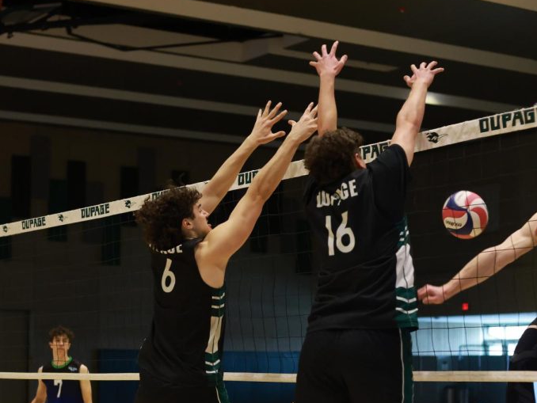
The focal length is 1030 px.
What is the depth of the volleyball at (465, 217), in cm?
515.2
